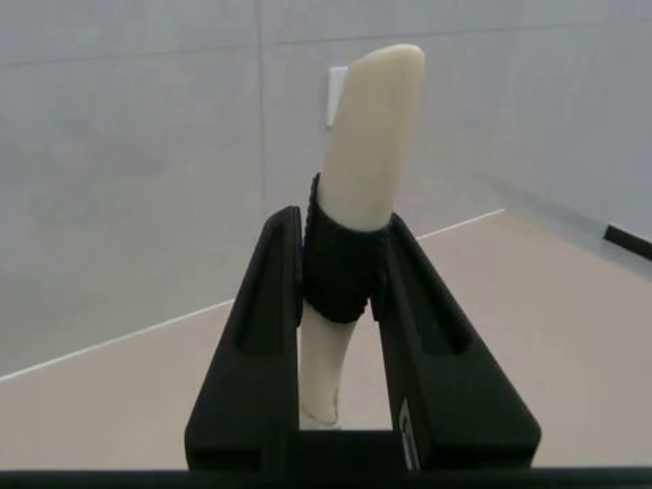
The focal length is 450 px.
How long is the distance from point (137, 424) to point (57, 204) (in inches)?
9.94

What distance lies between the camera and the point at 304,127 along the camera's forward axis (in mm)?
594

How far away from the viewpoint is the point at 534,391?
56.1 centimetres

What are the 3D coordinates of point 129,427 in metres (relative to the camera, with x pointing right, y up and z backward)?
(-0.214, -0.199, -0.464)

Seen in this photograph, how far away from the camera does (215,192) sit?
0.558m

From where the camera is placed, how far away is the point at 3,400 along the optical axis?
475 mm

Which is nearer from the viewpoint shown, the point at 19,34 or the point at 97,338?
the point at 19,34

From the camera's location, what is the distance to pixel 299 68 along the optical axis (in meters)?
0.549

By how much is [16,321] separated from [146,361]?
0.151m

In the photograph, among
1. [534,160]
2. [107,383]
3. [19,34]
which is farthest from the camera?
[534,160]

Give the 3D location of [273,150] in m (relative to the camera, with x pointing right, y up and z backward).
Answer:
(-0.070, 0.125, -0.582)

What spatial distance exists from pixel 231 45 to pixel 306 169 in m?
0.197

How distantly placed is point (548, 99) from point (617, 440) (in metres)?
0.622

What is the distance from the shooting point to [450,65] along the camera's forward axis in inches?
27.14

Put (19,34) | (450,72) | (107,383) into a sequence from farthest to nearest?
(450,72) > (107,383) > (19,34)

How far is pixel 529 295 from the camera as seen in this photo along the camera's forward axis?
2.362 ft

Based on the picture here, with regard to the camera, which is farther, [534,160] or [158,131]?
[534,160]

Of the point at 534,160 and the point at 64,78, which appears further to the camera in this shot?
the point at 534,160

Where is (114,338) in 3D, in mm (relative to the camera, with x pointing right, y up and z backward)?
(-279, -124, -563)

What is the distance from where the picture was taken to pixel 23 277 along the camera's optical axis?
46.0cm

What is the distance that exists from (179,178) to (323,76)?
227mm

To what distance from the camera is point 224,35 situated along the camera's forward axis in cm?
47.8

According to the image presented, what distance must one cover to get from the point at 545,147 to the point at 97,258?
0.886 m
